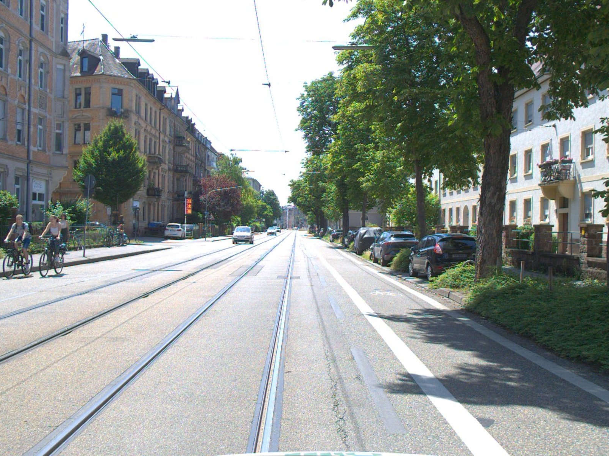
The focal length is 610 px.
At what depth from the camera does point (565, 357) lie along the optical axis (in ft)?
25.5

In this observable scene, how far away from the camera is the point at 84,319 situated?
974cm

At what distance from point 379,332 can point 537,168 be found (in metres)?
32.3

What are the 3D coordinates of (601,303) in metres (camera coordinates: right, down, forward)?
(3.90, 0.95, 8.09)

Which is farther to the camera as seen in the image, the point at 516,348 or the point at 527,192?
the point at 527,192

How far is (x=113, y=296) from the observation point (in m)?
12.7

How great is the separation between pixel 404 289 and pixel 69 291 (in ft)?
27.4

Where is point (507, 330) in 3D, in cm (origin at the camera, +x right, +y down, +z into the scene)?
(322, 156, 979)

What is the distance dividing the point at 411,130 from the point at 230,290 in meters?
12.1

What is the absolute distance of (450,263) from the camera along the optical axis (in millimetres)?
18627

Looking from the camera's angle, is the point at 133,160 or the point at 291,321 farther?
the point at 133,160

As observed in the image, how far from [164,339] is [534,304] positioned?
5727 millimetres

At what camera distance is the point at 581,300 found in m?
8.64

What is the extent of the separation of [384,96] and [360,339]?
15642 millimetres

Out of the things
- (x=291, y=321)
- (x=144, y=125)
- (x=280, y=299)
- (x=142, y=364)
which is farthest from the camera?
(x=144, y=125)

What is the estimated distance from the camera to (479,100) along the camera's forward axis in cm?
1398

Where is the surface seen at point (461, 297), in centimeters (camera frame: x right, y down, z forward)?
(345, 146, 1355)

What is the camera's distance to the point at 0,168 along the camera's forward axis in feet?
118

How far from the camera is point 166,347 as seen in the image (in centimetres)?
760

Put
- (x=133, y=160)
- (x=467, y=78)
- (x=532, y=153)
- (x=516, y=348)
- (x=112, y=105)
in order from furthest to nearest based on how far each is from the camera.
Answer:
(x=112, y=105)
(x=133, y=160)
(x=532, y=153)
(x=467, y=78)
(x=516, y=348)

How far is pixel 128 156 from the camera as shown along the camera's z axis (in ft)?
157

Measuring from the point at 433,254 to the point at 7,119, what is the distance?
93.7ft

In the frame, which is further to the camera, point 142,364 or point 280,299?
point 280,299
